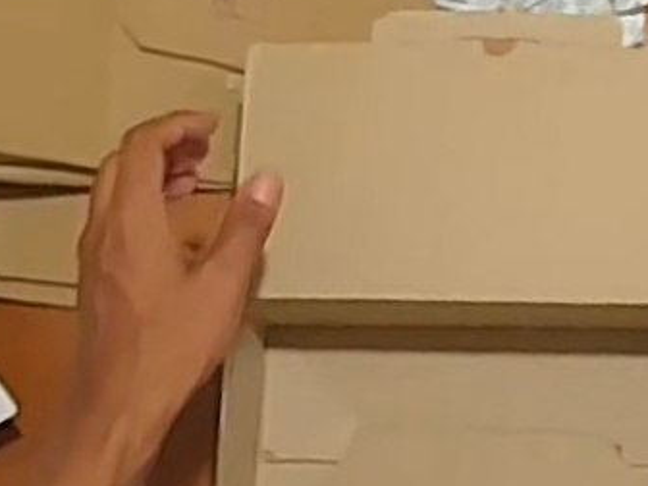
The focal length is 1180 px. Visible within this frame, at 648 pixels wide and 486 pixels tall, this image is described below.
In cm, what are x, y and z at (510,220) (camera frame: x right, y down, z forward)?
(11.0, -1.3, 69.3)

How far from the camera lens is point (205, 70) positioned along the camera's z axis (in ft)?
2.451

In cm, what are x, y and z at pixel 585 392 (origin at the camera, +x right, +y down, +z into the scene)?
(16.2, 9.3, 71.7)

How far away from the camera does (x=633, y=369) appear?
0.708m

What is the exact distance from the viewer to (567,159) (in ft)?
2.258

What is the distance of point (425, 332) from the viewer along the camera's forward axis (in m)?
0.711

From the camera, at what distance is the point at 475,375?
0.732 m

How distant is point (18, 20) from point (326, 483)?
32.9 centimetres

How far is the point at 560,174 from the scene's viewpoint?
69.0 centimetres

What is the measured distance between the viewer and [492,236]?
69.2 cm

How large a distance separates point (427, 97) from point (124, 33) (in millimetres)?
191

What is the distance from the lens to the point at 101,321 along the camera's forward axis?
0.515 meters

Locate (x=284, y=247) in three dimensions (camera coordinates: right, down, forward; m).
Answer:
(-0.021, 0.003, 0.679)

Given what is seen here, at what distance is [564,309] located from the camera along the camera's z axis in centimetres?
69.6

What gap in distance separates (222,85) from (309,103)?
9.2 centimetres
